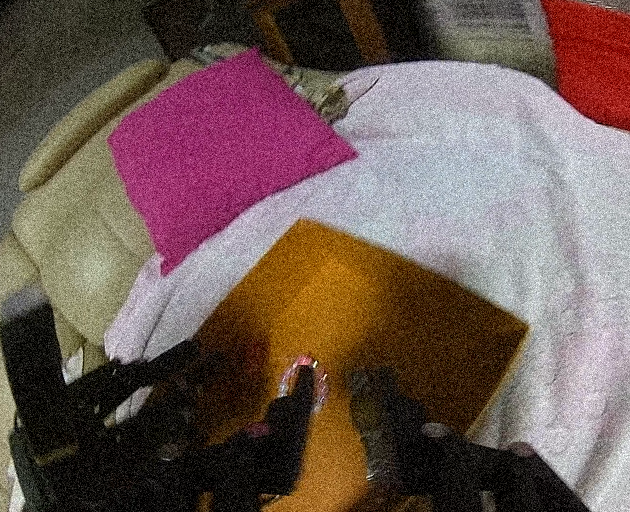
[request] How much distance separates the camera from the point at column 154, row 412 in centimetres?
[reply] 13.0
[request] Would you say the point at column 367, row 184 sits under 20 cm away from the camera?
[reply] no
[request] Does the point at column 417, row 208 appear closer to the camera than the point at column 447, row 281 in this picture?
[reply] no
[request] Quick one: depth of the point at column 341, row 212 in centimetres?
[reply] 35.6
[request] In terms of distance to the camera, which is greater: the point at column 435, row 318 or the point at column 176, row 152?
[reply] point at column 176, row 152
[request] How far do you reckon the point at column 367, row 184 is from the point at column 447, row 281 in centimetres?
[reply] 25.6
